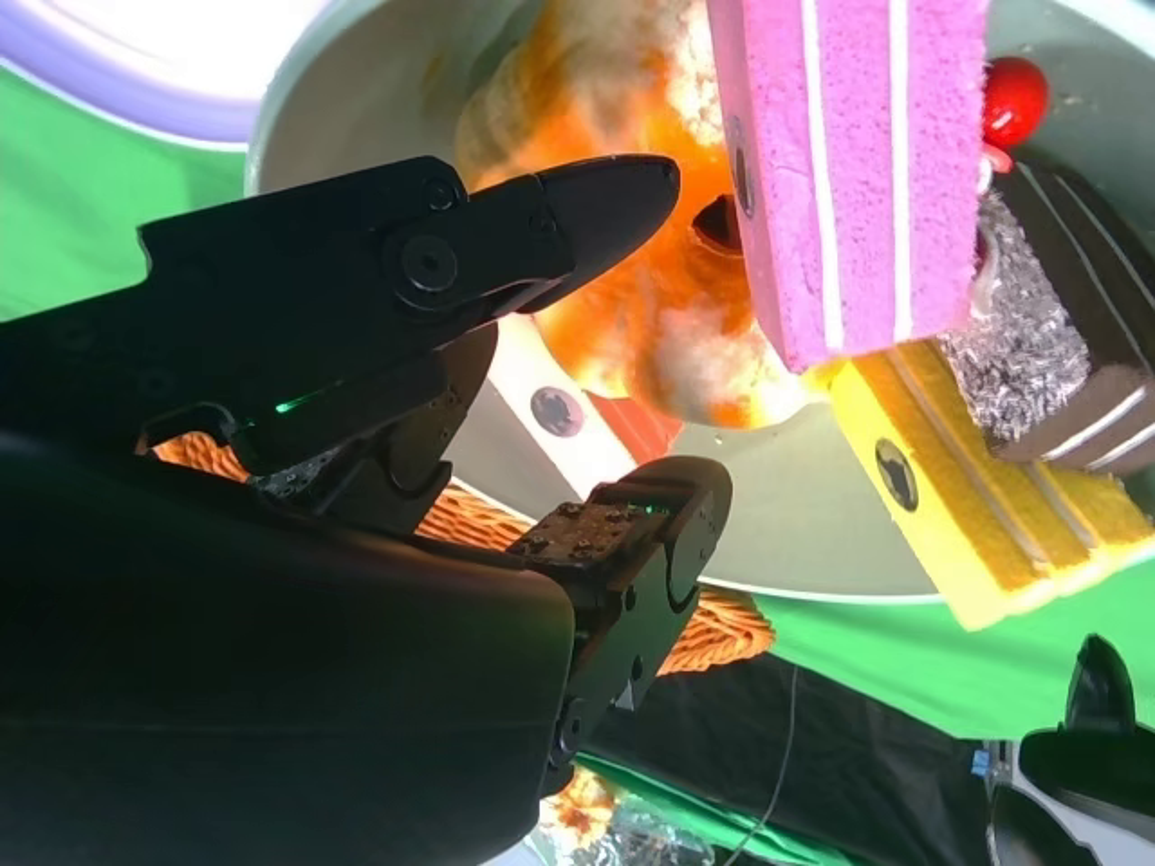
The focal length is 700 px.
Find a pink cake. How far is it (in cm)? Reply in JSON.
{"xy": [852, 98], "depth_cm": 10.4}
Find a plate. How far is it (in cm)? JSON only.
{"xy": [370, 89], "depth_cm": 12.7}
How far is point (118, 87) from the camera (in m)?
0.233
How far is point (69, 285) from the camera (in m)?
0.385
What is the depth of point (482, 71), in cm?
15.4
